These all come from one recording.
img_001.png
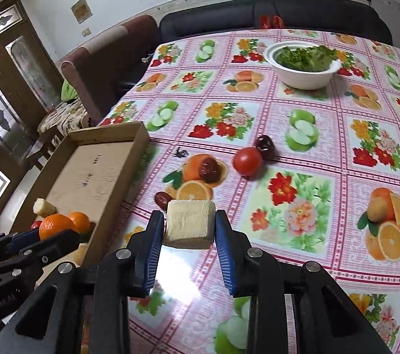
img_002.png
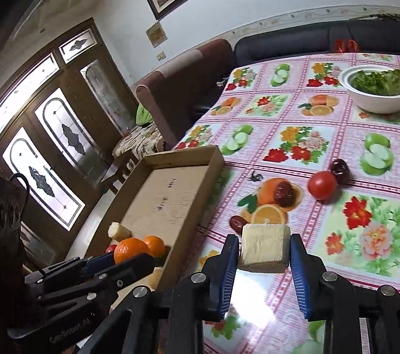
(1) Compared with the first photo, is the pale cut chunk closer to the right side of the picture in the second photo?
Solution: Yes.
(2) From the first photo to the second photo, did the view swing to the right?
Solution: No.
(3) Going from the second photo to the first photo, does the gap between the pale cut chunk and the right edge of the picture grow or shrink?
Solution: Grow.
